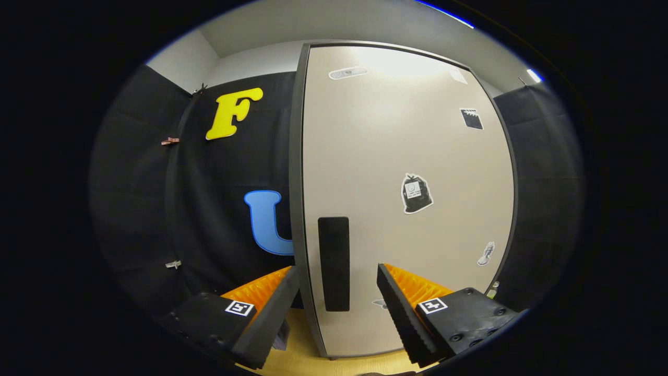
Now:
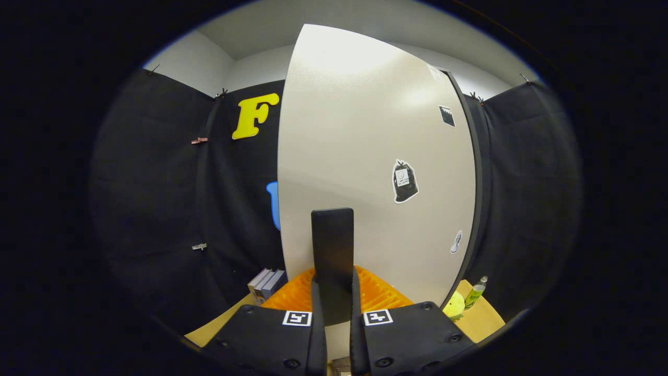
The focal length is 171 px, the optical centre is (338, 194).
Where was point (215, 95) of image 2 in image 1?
[194, 91]
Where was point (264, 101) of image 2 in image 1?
[246, 96]
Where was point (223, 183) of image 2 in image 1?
[194, 191]
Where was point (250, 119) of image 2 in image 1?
[227, 117]
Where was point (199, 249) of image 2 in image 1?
[173, 267]
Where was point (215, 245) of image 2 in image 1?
[190, 262]
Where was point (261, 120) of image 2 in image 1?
[240, 117]
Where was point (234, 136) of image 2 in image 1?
[208, 135]
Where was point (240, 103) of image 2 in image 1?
[218, 99]
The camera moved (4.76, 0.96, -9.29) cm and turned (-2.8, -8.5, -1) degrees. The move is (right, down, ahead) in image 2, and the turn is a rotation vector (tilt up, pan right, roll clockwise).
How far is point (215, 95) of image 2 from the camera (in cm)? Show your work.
Match in image 1: (194, 91)
Lens distortion: too large to triangulate
Estimated depth ≈ 71.8 cm
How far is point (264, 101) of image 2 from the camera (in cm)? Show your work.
Match in image 1: (246, 96)
Lens distortion: too large to triangulate
Estimated depth ≈ 71.4 cm
